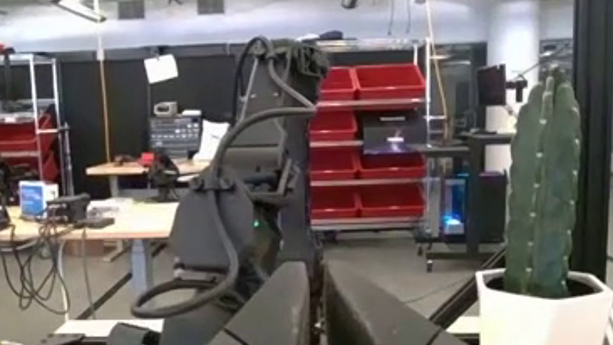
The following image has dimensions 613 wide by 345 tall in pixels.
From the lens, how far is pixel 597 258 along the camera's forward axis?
677 mm

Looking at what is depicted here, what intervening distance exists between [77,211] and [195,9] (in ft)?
11.801

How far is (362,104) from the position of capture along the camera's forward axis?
4542mm

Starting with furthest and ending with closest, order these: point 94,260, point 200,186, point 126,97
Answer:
point 126,97, point 94,260, point 200,186

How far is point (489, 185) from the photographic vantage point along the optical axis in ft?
13.105

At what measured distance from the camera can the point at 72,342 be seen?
0.767m

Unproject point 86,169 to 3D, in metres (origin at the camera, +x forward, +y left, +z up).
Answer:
(4.863, 2.032, 0.023)

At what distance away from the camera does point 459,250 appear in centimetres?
432.4

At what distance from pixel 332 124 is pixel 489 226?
148.8cm

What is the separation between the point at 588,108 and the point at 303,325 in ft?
2.228

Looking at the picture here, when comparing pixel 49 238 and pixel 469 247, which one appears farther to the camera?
pixel 469 247

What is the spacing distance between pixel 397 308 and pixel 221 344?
0.028 meters

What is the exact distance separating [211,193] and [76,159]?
16.710 feet

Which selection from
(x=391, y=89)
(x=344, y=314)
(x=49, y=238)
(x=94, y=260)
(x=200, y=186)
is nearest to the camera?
(x=344, y=314)

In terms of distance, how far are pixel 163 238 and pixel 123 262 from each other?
7.021 ft

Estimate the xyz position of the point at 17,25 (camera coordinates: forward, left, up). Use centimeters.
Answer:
(514.4, 282.2, 143.0)

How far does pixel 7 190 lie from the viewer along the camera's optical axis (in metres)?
2.590

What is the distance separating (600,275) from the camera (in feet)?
2.226

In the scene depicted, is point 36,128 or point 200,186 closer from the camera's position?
point 200,186

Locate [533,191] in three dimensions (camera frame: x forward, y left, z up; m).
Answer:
(0.590, -0.238, -0.021)

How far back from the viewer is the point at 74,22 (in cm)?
522.2

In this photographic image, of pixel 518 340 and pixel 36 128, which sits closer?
pixel 518 340

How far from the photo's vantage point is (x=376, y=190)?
15.241 ft
